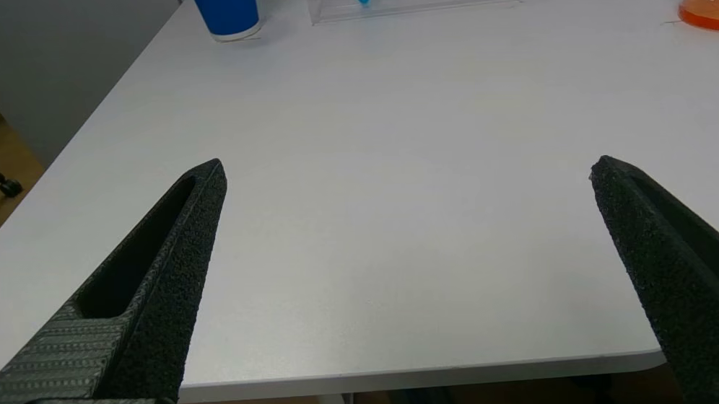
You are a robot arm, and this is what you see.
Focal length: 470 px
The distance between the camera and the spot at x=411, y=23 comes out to 48.9 cm.
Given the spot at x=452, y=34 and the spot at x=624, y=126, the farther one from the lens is the spot at x=452, y=34.
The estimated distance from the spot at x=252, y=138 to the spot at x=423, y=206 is 15.9 cm.
